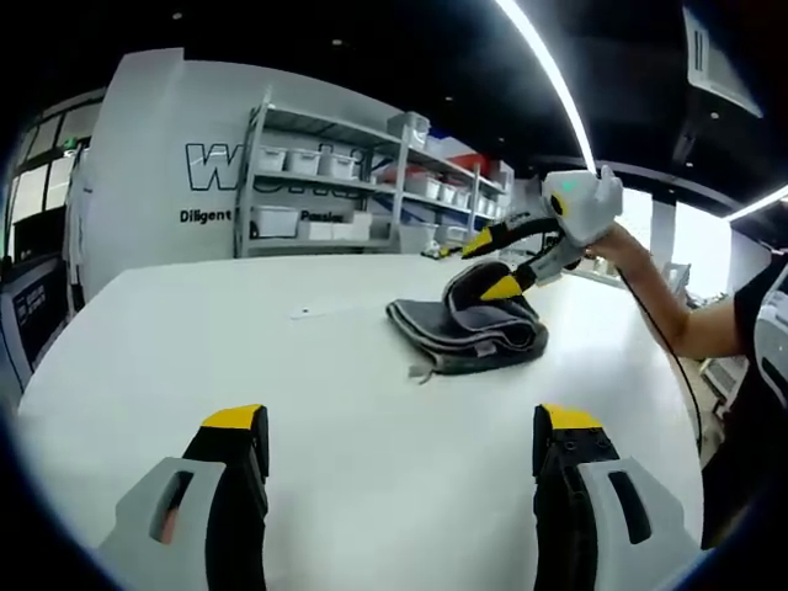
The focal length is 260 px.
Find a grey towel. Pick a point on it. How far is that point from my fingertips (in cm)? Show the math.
Where the fingertips would meet: pixel (393, 395), depth ≈ 12.4 cm
Grey towel: pixel (469, 335), depth ≈ 29.9 cm
Forward = object depth - fingertip depth = 29.9 - 12.4 = 17.5 cm
Right of the fingertips ≈ 8.6 cm
Down from the fingertips ≈ -0.2 cm
Straight-line distance = √(forward² + right² + down²) = √(17.5² + 8.6² + (-0.2)²) = 19.5 cm
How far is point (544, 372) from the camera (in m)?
0.290
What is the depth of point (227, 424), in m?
0.076
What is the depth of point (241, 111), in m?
1.741
